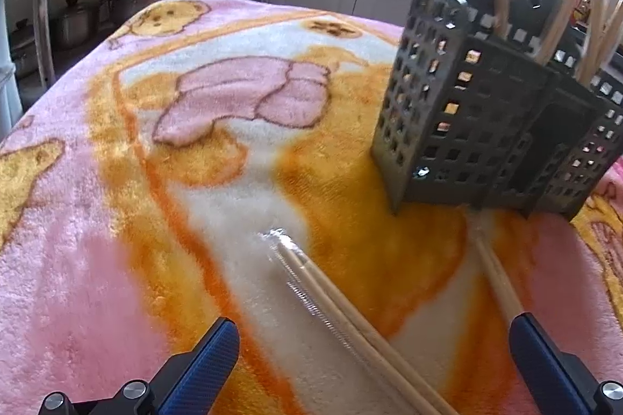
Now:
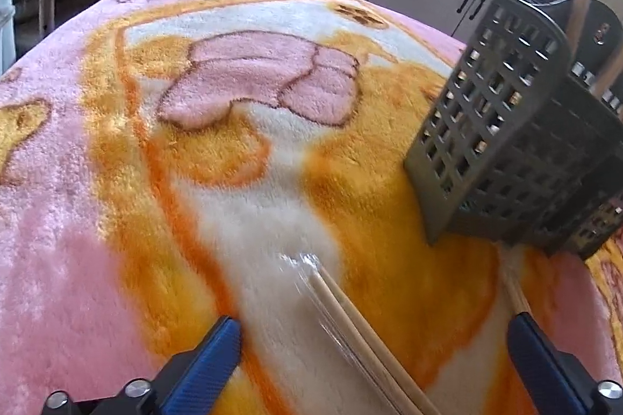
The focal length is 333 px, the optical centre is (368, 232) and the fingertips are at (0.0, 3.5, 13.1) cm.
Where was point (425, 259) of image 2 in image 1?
[389, 227]
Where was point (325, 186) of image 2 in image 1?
[295, 176]
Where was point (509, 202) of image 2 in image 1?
[460, 165]
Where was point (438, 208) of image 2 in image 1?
[396, 181]
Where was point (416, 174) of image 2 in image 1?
[379, 157]
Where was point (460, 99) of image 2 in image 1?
[400, 82]
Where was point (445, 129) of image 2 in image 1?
[394, 111]
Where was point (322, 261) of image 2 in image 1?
[290, 235]
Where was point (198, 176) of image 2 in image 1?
[188, 181]
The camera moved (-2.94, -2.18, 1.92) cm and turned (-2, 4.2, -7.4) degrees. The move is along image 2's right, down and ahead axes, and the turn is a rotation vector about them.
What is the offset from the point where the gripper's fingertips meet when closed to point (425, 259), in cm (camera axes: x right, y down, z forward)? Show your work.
Same point in image 1: (389, 227)
Lens distortion: small
Without the rotation = (389, 227) rotated by (2, -4.2, 7.4) degrees = (366, 217)
Disparity in x = 366 - 425 = -59 px
Pixels from centre = 366 - 368 = -2 px
Depth = (focal length * move right - pixels from centre * move ahead) / disparity = (333 * (-2.94) - (-2) * 1.92) / (-59) = (-979.02 - (-3.84)) / (-59) = -975.18 / (-59) = 16.5 cm
Right of the camera = (x - centre x) * depth / focal length = (425 - 368) * 16.5 / 333 = 2.8 cm
Down from the camera = (y - centre y) * depth / focal length = (259 - 232) * 16.5 / 333 = 1.3 cm
Offset = (right, down, depth) - fingertips = (2.8, 1.3, 16.5) - (0.0, 3.5, 13.1) = (2.8, -2.2, 3.4) cm
Would closing now pinch that exact spot? no
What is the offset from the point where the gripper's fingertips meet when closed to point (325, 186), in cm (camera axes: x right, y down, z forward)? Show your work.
Same point in image 1: (295, 176)
Lens distortion: small
Without the rotation = (295, 176) rotated by (2, -4.2, 7.4) degrees = (277, 152)
Disparity in x = 277 - 325 = -48 px
Pixels from centre = 277 - 368 = -91 px
Depth = (focal length * move right - pixels from centre * move ahead) / disparity = (333 * (-2.94) - (-91) * 1.92) / (-48) = (-979.02 - (-174.72)) / (-48) = -804.3 / (-48) = 16.8 cm
Right of the camera = (x - centre x) * depth / focal length = (325 - 368) * 16.8 / 333 = -2.2 cm
Down from the camera = (y - centre y) * depth / focal length = (186 - 232) * 16.8 / 333 = -2.3 cm
Offset = (right, down, depth) - fingertips = (-2.2, -2.3, 16.8) - (0.0, 3.5, 13.1) = (-2.2, -5.8, 3.7) cm
Would closing now pinch that exact spot? no
